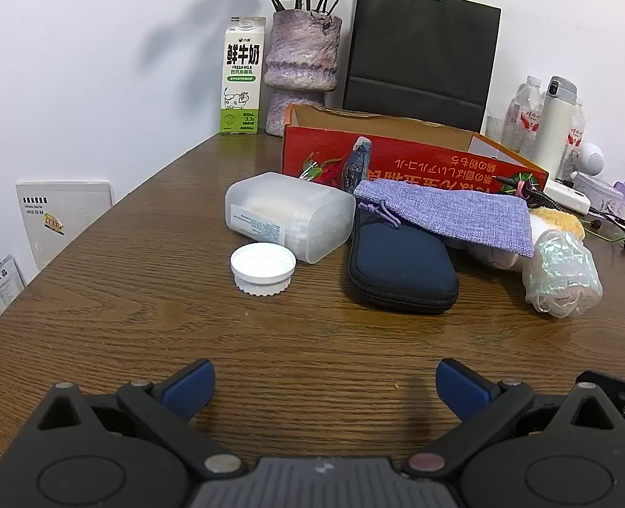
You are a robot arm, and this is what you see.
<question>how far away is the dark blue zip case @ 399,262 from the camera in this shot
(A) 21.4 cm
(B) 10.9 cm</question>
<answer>(A)</answer>
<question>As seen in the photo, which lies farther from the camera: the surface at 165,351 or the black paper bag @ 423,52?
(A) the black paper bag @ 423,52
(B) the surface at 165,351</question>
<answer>(A)</answer>
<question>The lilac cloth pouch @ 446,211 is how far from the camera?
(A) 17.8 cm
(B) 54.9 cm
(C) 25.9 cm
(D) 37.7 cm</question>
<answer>(C)</answer>
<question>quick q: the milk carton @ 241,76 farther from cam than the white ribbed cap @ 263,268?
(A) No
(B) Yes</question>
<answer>(B)</answer>
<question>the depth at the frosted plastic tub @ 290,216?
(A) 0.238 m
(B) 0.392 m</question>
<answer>(A)</answer>
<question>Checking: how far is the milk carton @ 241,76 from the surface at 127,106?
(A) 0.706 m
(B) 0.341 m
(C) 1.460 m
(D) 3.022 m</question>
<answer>(B)</answer>
